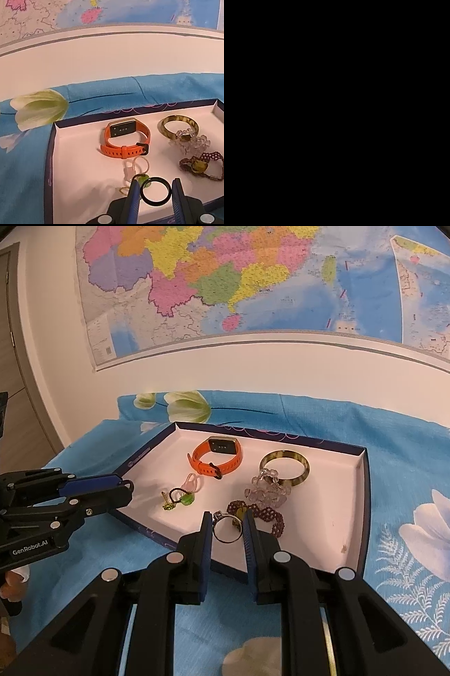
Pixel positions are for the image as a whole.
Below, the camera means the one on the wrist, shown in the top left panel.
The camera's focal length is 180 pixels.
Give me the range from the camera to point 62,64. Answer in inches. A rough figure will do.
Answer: about 13 inches
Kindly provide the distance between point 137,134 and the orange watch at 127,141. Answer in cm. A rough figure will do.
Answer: about 2 centimetres
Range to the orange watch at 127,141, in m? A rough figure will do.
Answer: about 0.26 metres
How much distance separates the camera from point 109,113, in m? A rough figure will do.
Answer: about 0.29 metres
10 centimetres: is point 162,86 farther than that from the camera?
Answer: yes
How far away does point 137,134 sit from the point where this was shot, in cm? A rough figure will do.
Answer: about 27 centimetres
